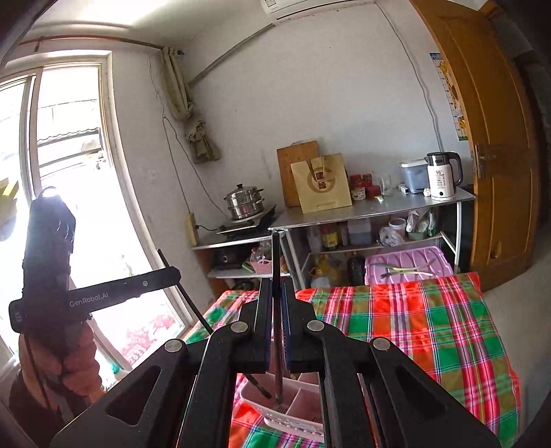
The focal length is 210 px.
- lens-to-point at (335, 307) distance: 0.48 m
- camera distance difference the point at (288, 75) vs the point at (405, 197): 0.19 m
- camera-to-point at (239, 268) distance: 1.51 m
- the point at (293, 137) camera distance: 1.43 m
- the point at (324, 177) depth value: 1.20 m
